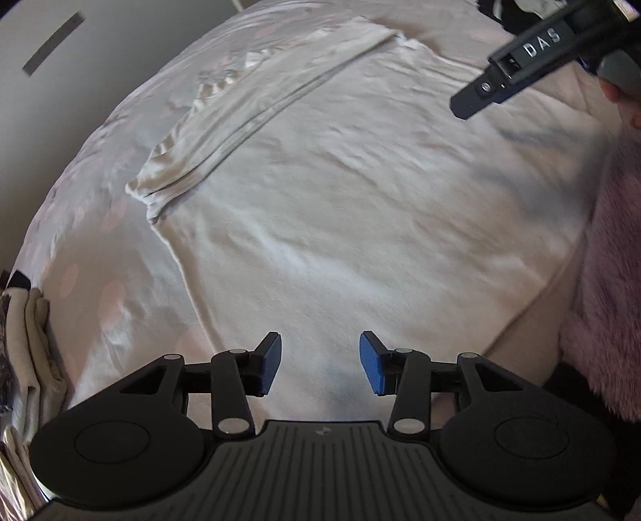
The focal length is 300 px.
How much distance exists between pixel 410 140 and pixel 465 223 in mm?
106

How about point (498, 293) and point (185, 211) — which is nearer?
point (498, 293)

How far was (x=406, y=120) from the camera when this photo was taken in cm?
27.9

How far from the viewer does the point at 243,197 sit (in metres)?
0.307

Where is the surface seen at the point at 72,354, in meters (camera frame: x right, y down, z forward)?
(-0.376, 0.131, 0.317)

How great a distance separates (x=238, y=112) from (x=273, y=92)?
2.23 inches

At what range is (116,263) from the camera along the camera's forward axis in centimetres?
35.1

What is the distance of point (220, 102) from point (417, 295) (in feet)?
1.402

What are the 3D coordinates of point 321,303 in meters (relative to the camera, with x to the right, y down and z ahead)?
(0.000, 0.027, 0.228)

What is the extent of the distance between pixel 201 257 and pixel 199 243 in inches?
0.77

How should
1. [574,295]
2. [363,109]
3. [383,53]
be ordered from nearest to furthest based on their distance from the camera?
[574,295] → [363,109] → [383,53]

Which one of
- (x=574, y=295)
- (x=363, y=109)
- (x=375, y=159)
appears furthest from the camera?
(x=363, y=109)

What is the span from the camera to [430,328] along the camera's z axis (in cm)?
19.4

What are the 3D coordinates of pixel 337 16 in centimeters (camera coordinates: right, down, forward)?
(3.4, -54.6, 47.8)

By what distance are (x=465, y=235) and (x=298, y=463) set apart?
209 mm

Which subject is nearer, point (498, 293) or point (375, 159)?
point (498, 293)

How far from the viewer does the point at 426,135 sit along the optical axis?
0.862ft

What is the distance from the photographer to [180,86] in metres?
0.578

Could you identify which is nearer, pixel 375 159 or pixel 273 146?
pixel 375 159

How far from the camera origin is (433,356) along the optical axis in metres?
0.186

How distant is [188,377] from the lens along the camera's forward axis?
8.8 cm

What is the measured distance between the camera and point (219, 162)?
0.347m

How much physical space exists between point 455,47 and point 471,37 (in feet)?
0.193
